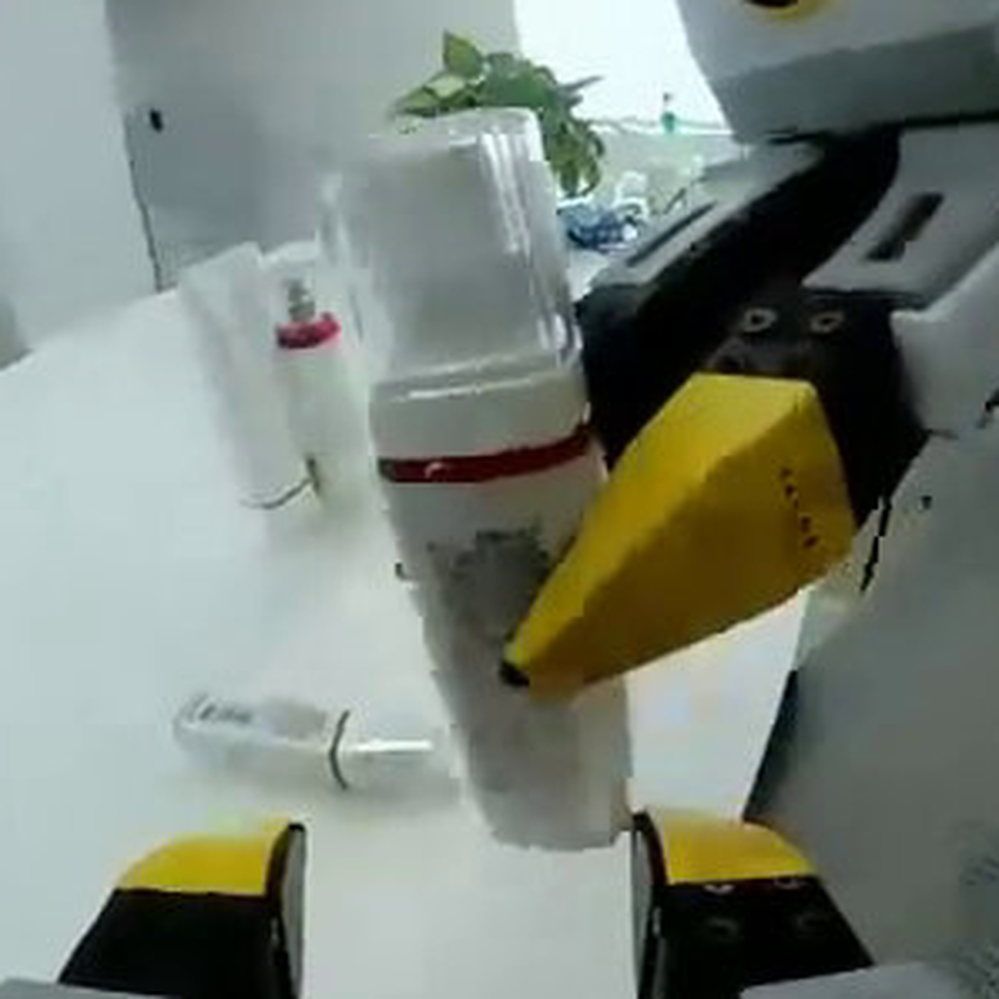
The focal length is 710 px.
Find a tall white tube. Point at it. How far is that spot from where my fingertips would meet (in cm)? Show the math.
Where the fingertips would meet: pixel (442, 772), depth ≈ 12.4 cm
Tall white tube: pixel (447, 202), depth ≈ 7.7 cm
Ahead = object depth - fingertip depth = 7.7 - 12.4 = -4.7 cm
Right of the fingertips ≈ 0.2 cm
Down from the fingertips ≈ -8.5 cm
Straight-line distance = sqrt(ahead^2 + right^2 + down^2) = sqrt((-4.7)^2 + 0.2^2 + (-8.5)^2) = 9.7 cm
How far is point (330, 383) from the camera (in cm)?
41.8
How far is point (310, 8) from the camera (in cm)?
243.6
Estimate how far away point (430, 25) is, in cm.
230.8
